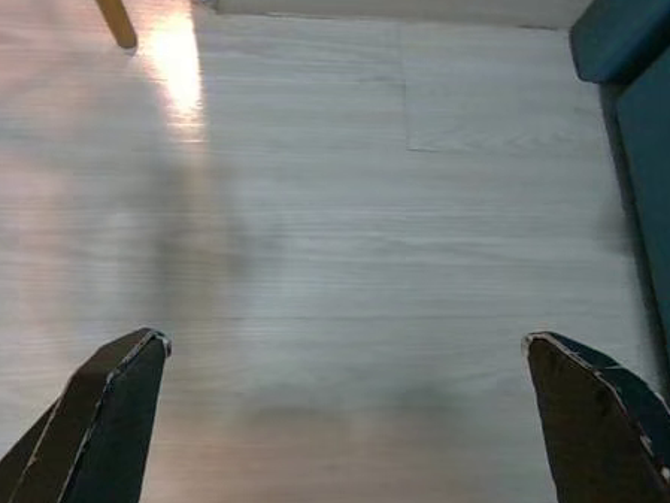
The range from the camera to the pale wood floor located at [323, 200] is 65.1 cm.
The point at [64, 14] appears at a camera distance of 67.3 cm.
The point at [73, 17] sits 67.4 cm from the camera.
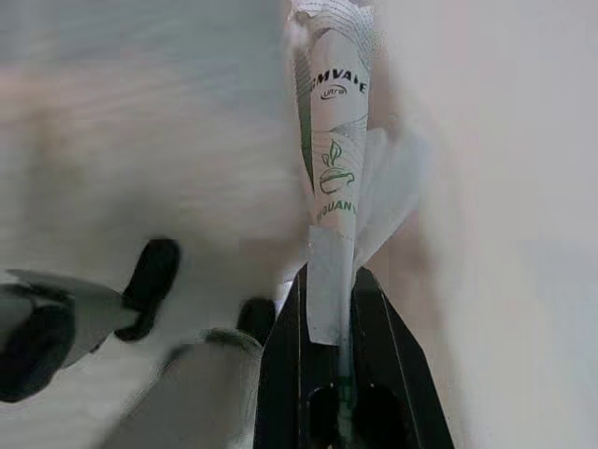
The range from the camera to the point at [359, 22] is 11.2 cm.
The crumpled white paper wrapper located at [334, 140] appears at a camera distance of 9.9 cm.
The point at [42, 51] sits 79.8 cm from the camera.
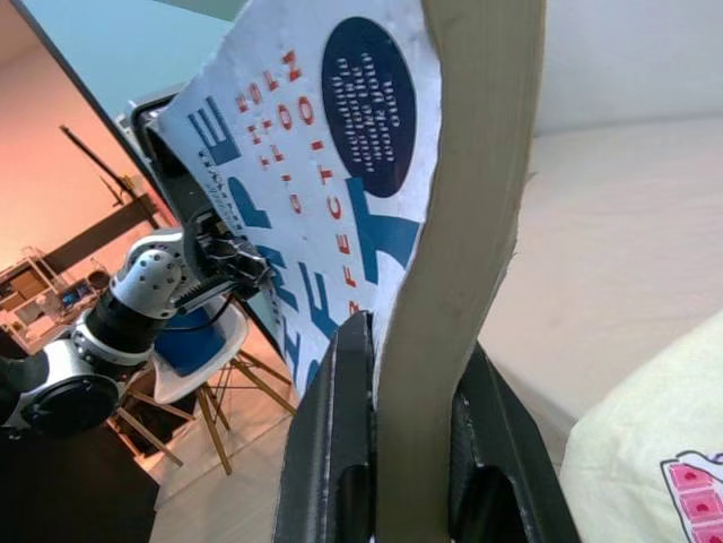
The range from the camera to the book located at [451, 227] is 6.4 cm.
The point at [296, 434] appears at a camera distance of 6.7 cm.
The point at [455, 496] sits 6.9 cm from the camera.
